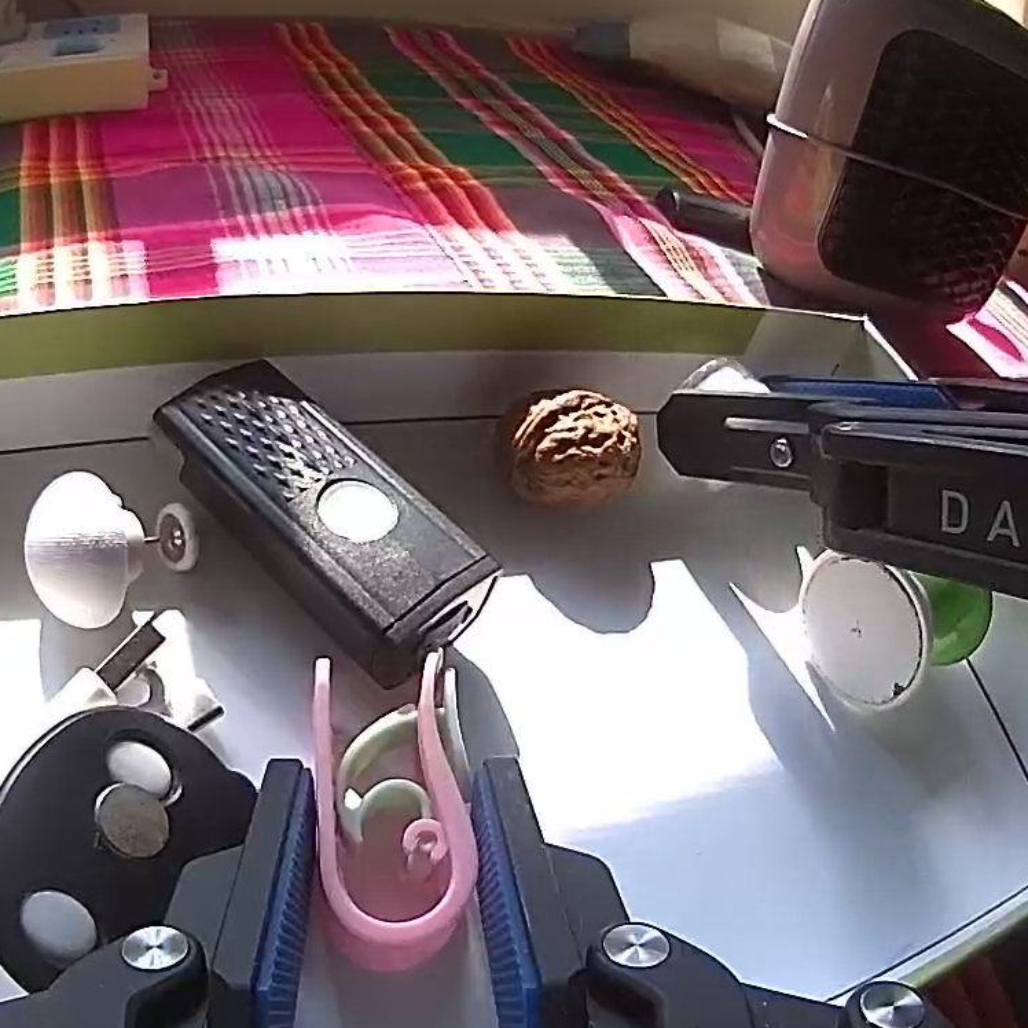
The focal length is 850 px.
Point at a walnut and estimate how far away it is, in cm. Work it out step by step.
Pixel: (571, 445)
Endpoints: (502, 448), (641, 448)
Size in pixels = 641 - 502 = 139 px
Actual size: about 2.8 cm
Distance from the camera = focal length * actual size / size in pixels = 850 * 2.8 / 139 = 17.1 cm
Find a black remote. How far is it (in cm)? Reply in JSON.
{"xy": [341, 532], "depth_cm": 13.9}
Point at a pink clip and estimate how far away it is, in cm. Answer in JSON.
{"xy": [395, 922], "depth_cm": 10.3}
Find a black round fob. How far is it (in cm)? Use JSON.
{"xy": [90, 836], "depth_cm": 9.9}
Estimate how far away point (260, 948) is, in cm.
7.9
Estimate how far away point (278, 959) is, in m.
0.081
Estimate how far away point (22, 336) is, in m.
0.147
